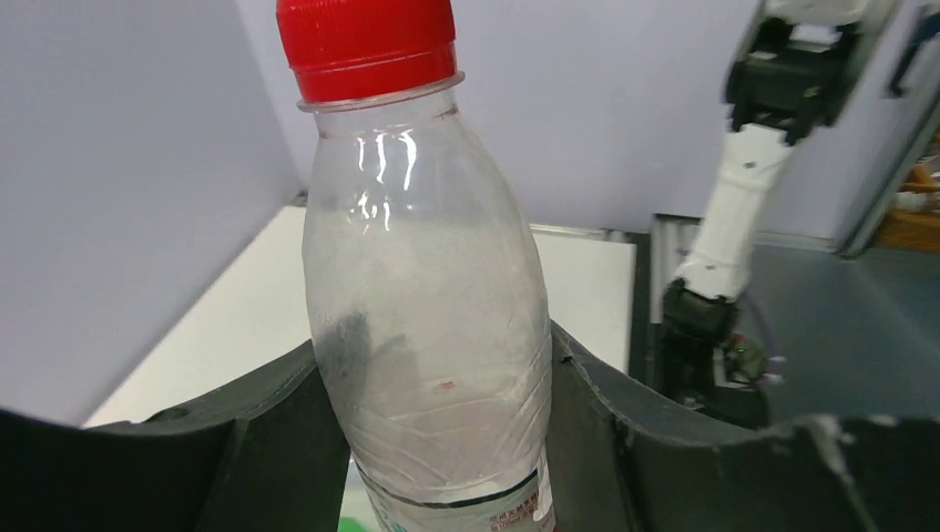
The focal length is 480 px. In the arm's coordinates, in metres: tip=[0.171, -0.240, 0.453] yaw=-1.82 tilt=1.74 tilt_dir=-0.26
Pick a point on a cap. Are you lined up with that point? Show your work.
Cap: at (367, 47)
Going straight down, the gripper lands: below the image
Gap right in the image ~ -0.005 m
Gap up in the image ~ -0.021 m (as if seen from straight overhead; perspective puts the point's pixel above the landing spot)
Image right, in the arm's axes = (cos(yaw), sin(yaw)) = (cos(-1.82), sin(-1.82)) = (-0.247, -0.969)
Image up, in the arm's axes = (-sin(yaw), cos(yaw)) = (0.969, -0.247)
Move = gap right * image right + gap up * image up = -0.005 * (-0.247, -0.969) + (-0.021) * (0.969, -0.247) = (-0.019, 0.010) m
Target = tip + move = (0.171, -0.240) + (-0.019, 0.010) = (0.152, -0.230) m
Length of the move = sqrt((-0.019)**2 + 0.010**2) = 0.021 m
Lined up (within 0.02 m)? 0.021 >= 0.02, so no
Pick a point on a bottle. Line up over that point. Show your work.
Bottle: at (429, 302)
Going straight down, the gripper lands: below the image
Gap right in the image ~ 0.001 m
Gap up in the image ~ -0.038 m (as if seen from straight overhead; perspective puts the point's pixel above the landing spot)
Image right, in the arm's axes = (cos(yaw), sin(yaw)) = (cos(-1.82), sin(-1.82)) = (-0.247, -0.969)
Image up, in the arm's axes = (-sin(yaw), cos(yaw)) = (0.969, -0.247)
Move = gap right * image right + gap up * image up = 0.001 * (-0.247, -0.969) + (-0.038) * (0.969, -0.247) = (-0.037, 0.008) m
Target = tip + move = (0.171, -0.240) + (-0.037, 0.008) = (0.134, -0.232) m
Length of the move = sqrt((-0.037)**2 + 0.008**2) = 0.038 m
Already lined up (within 0.02 m)? 0.038 >= 0.02, so no
